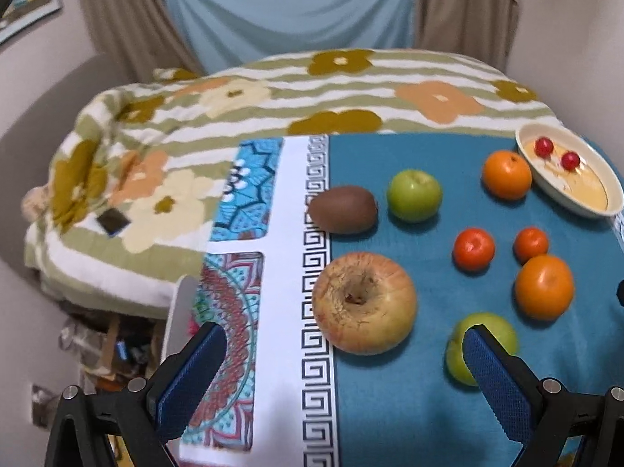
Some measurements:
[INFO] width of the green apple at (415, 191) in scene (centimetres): 5
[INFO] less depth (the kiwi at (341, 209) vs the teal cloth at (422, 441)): teal cloth
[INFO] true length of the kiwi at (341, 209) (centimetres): 6
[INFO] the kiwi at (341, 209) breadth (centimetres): 4
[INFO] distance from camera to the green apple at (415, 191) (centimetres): 24
